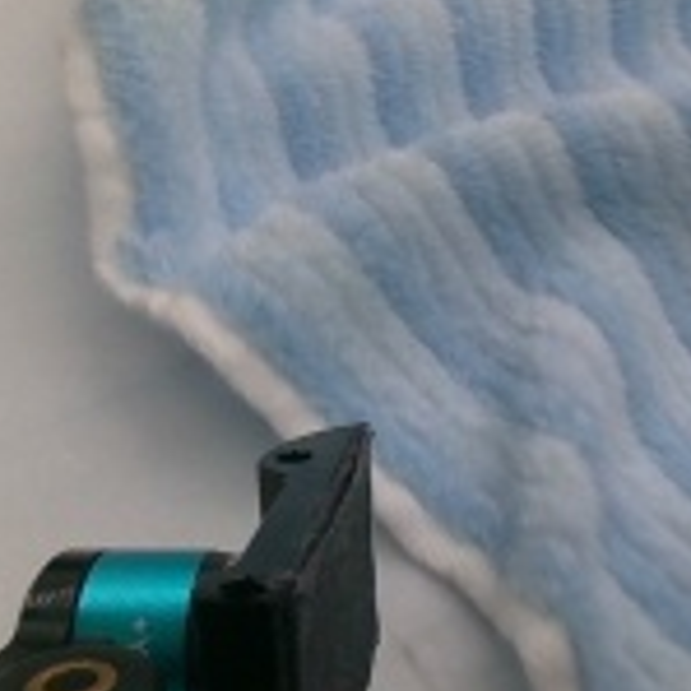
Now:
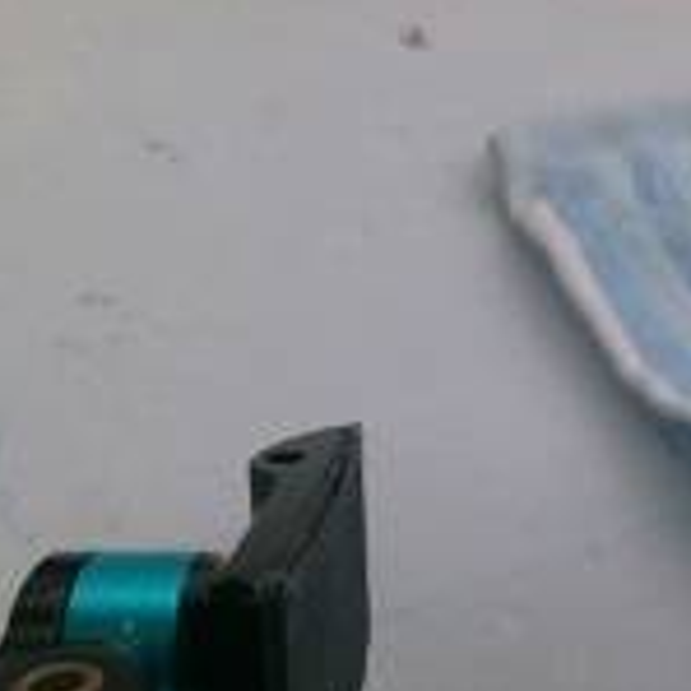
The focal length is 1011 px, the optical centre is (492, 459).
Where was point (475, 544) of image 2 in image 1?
[38, 402]
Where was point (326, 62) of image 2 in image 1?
out of view
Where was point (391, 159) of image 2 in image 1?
out of view
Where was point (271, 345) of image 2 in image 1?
out of view
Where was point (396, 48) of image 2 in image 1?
out of view
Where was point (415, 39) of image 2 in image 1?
out of view
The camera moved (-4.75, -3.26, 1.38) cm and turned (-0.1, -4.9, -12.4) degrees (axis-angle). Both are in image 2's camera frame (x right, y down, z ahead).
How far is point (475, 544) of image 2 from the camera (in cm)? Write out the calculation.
Match in image 1: (38, 402)
Lens distortion: small
Corrected for the turn = (38, 402) rotated by (0.1, 4.9, 12.4) degrees = (160, 318)
Shift in x = 160 - 475 = -315 px
Pixels from centre = 160 - 492 = -332 px
Depth = (focal length × move right - pixels from centre × move ahead) / shift = (1011 × (-4.75) - (-332) × 1.38) / (-315) = (-4802.25 - (-458.16)) / (-315) = -4344.09 / (-315) = 13.8 cm
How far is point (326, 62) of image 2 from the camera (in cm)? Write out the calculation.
Match in image 1: out of view, so can't triangulate
Depth by eye ≈ 19.0 cm
